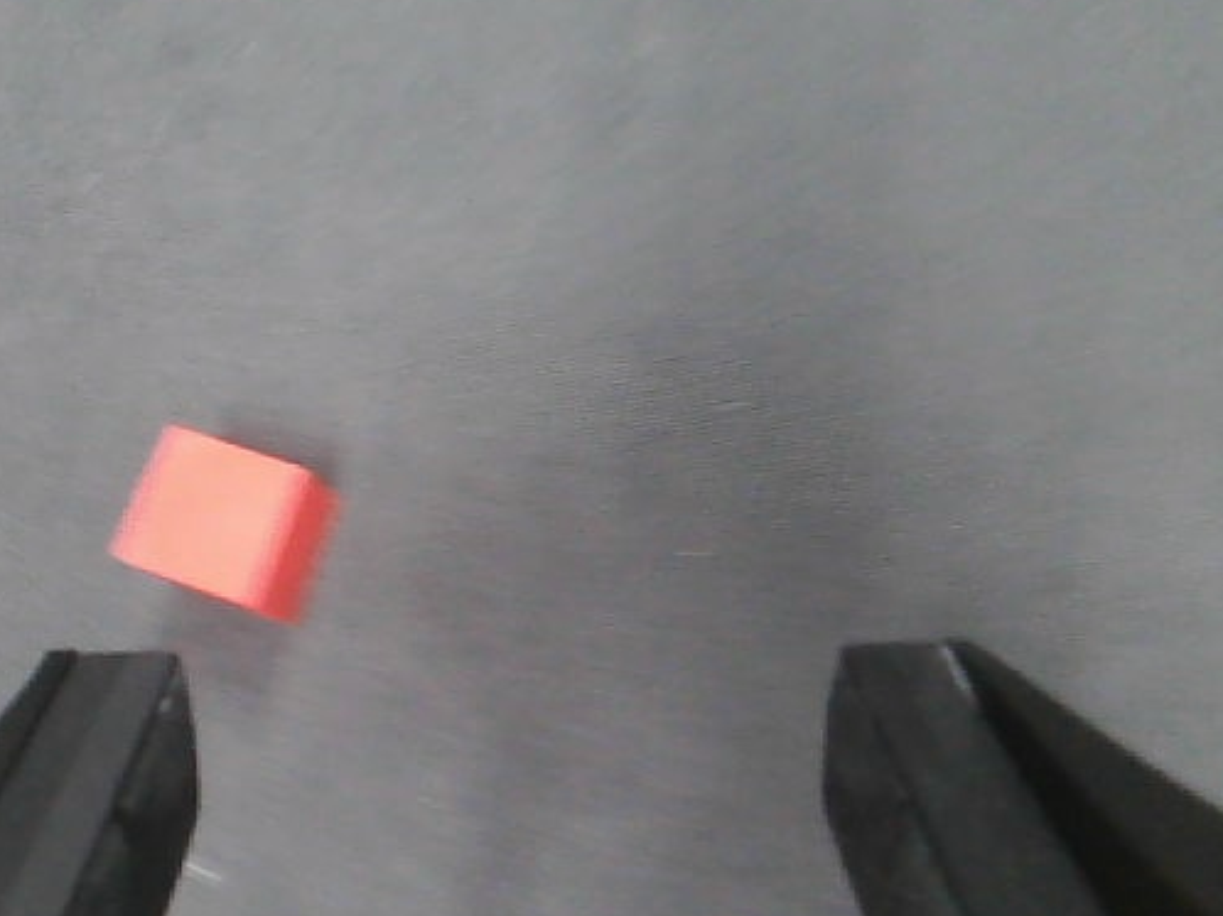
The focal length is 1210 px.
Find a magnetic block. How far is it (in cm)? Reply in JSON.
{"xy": [227, 519], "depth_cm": 28.6}
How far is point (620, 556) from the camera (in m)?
0.307
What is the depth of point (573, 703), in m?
0.296
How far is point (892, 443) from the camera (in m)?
0.309
